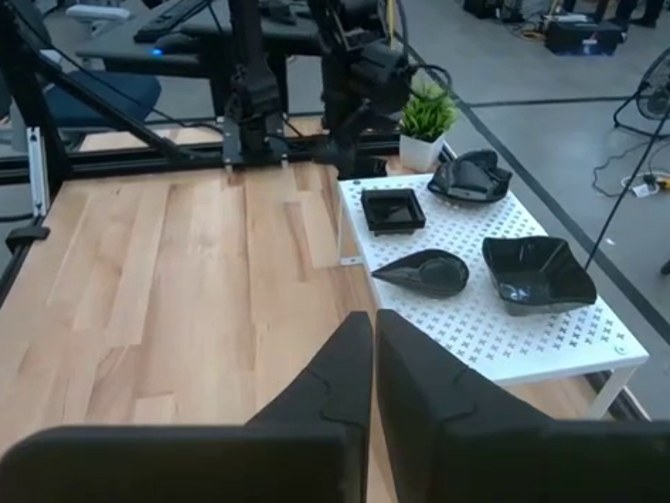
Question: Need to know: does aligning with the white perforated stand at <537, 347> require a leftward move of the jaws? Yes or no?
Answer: no

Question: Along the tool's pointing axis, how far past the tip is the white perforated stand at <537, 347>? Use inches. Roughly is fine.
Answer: 10

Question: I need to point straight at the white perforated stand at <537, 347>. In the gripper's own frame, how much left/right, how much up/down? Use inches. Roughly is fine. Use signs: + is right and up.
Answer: (7, -7)

